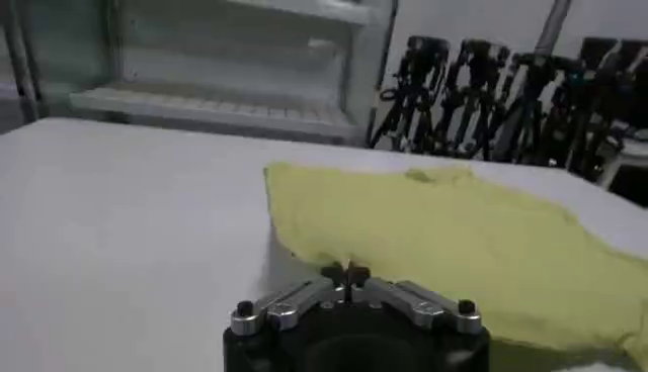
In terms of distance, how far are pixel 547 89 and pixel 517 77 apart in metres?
0.204

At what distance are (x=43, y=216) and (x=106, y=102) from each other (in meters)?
0.809

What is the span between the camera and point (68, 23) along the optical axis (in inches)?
38.91

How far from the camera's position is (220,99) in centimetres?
120.6

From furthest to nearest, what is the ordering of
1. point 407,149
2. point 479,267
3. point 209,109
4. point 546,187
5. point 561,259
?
1. point 407,149
2. point 209,109
3. point 546,187
4. point 561,259
5. point 479,267

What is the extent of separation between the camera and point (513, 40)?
1.713 metres

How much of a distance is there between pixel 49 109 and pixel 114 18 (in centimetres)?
50.4

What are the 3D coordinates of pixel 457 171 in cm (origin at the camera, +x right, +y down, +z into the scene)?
(26.2, -3.8, 66.0)

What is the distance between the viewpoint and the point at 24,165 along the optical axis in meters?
0.442

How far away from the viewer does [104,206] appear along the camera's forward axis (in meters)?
0.384

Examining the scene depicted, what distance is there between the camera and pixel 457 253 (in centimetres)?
39.4

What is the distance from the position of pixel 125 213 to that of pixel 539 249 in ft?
1.703

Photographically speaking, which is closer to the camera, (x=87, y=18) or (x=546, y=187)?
(x=546, y=187)

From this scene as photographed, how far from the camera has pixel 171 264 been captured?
0.316 metres

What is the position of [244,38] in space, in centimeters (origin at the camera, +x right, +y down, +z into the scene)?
(-32.1, -60.6, 132.8)

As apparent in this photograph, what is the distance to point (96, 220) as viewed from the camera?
1.174 feet

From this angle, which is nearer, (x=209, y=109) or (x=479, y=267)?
(x=479, y=267)

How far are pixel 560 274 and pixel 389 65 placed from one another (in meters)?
1.402

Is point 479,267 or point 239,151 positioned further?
point 239,151

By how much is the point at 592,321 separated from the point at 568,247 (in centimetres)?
17.0

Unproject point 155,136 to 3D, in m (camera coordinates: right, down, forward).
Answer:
(-0.314, -0.099, 0.616)

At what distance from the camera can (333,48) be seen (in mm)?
1390

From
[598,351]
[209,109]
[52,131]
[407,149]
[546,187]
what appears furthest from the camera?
[407,149]
